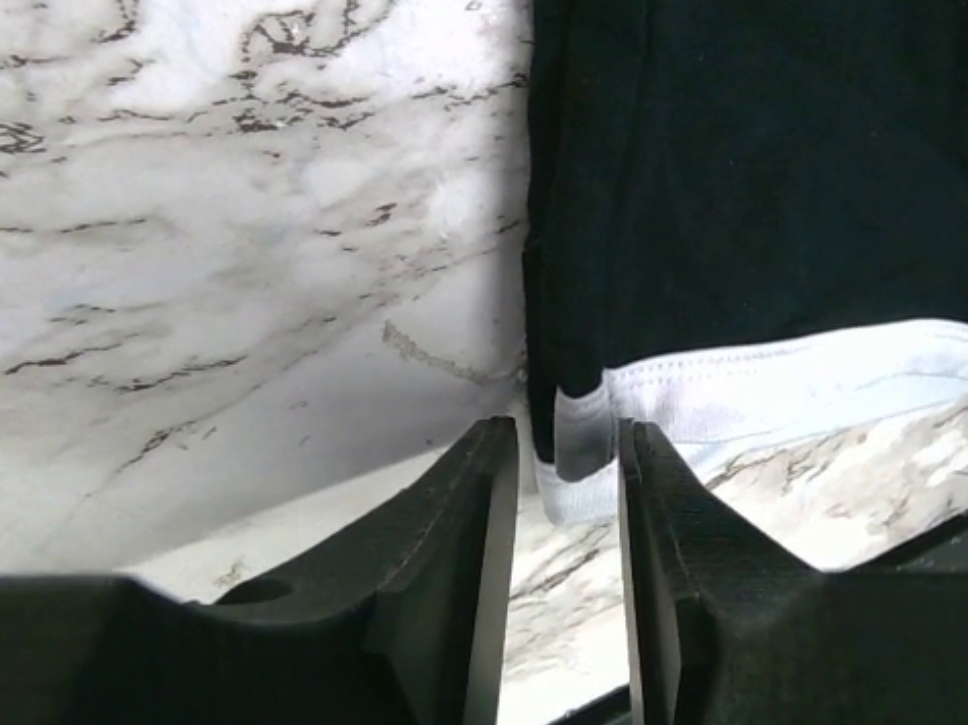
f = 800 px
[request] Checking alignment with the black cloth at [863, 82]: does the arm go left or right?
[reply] Looks like right.
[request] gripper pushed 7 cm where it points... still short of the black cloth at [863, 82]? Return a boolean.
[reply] false
